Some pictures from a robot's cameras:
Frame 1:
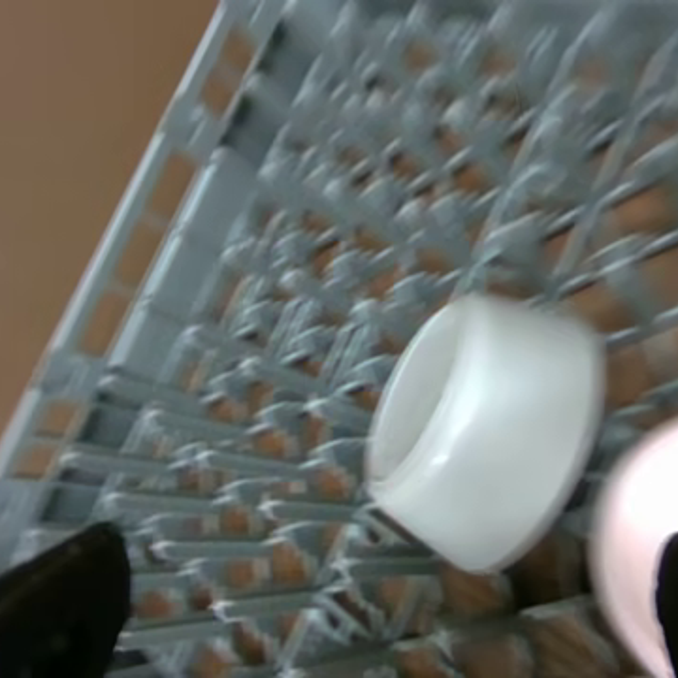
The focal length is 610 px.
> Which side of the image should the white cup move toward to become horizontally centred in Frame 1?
left
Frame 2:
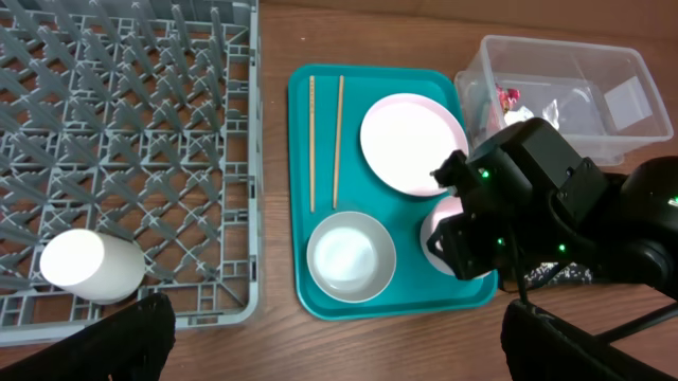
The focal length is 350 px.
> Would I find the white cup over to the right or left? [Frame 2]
left
